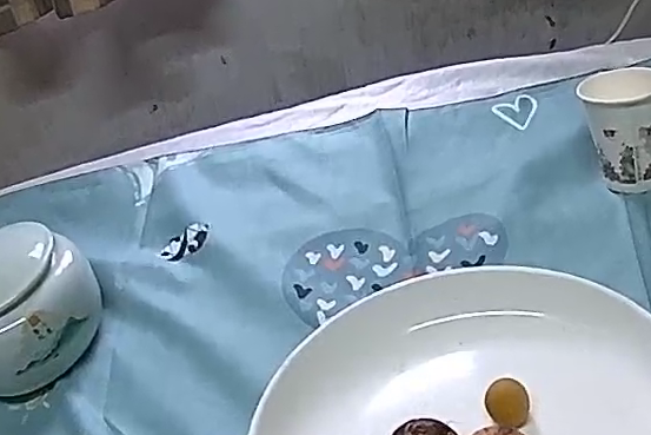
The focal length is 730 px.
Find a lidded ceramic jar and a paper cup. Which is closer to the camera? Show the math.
Lidded ceramic jar: pixel (17, 308), depth ≈ 44.7 cm
Paper cup: pixel (628, 131), depth ≈ 52.1 cm
Compare the depths: 44.7 < 52.1
Closer: lidded ceramic jar
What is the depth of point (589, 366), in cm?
42.9
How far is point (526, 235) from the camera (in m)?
0.536
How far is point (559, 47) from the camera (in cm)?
123.8
